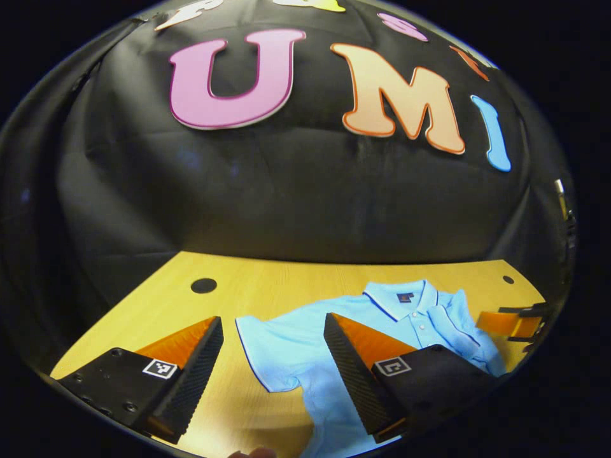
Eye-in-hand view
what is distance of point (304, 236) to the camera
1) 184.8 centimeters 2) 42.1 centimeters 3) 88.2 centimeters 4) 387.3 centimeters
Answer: 2
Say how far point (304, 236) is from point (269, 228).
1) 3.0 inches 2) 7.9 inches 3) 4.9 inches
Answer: 1
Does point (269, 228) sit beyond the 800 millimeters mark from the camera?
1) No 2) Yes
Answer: 1
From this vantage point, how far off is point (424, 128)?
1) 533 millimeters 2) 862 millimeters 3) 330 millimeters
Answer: 3
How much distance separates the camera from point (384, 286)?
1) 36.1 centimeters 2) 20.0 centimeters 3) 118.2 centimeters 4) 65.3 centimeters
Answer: 1
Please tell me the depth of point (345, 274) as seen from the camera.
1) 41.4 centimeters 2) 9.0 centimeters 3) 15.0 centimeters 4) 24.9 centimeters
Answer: 1
